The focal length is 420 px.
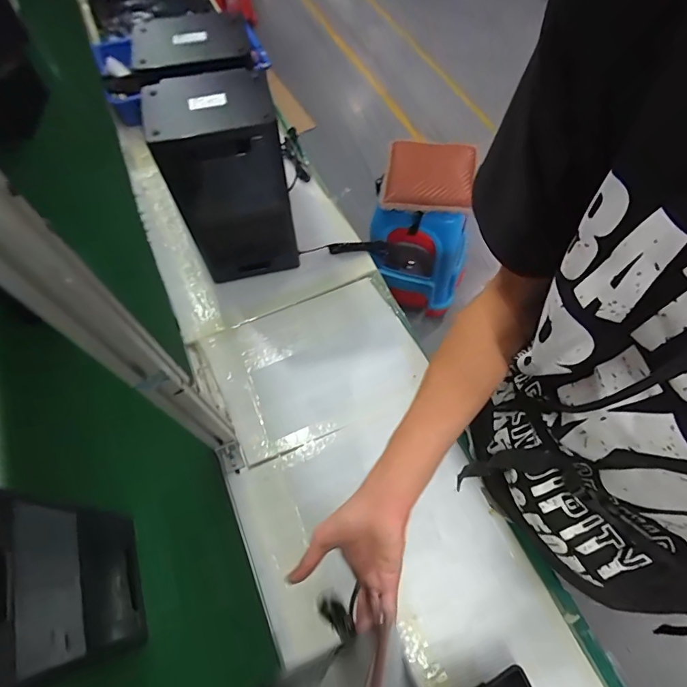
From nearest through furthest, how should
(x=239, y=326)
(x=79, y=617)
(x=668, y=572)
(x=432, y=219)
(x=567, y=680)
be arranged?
(x=668, y=572)
(x=79, y=617)
(x=567, y=680)
(x=239, y=326)
(x=432, y=219)

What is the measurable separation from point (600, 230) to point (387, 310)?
65.8 cm

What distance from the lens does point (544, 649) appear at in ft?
2.032

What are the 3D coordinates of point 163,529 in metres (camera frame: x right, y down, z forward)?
(-0.283, 0.292, 0.660)

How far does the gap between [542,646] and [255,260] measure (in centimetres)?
81.9

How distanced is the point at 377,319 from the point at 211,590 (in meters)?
0.565

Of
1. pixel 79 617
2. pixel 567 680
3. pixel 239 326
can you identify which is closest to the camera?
pixel 79 617

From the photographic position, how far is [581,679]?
601 millimetres

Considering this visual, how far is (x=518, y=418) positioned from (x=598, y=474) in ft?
0.343

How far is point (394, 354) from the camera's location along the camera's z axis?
82.7 centimetres

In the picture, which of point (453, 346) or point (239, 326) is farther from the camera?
point (239, 326)

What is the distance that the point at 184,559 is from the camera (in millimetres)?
662

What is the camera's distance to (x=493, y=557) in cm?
67.4

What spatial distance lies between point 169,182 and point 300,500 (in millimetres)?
553

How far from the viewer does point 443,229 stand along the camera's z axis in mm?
1398

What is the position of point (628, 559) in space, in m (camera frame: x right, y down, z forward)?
(0.254, 0.192, 0.374)

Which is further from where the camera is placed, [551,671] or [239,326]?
[239,326]

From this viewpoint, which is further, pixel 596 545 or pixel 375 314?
pixel 375 314

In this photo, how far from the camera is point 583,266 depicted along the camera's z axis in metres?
0.249

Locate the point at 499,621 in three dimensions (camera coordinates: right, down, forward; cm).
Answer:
(23.6, 42.0, 63.5)

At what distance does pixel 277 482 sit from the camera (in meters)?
0.712

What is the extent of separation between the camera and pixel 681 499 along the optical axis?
0.896 ft

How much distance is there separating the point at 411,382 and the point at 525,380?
1.315 feet
